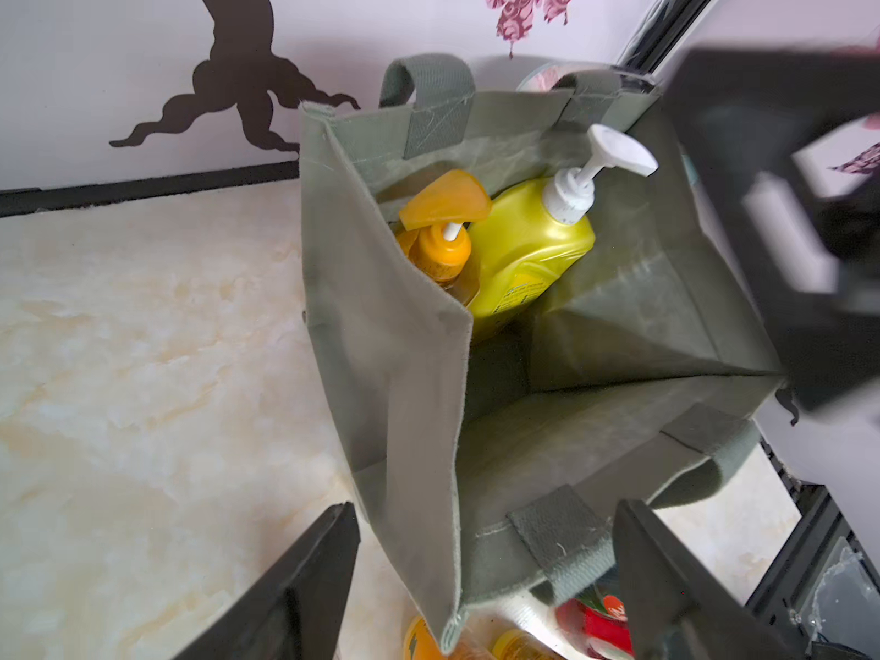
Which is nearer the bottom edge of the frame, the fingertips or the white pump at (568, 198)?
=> The fingertips
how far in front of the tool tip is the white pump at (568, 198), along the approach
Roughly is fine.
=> 8in
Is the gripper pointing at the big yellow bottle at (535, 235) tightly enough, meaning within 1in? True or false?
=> False
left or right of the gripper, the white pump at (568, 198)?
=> Right
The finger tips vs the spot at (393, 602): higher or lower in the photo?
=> Higher
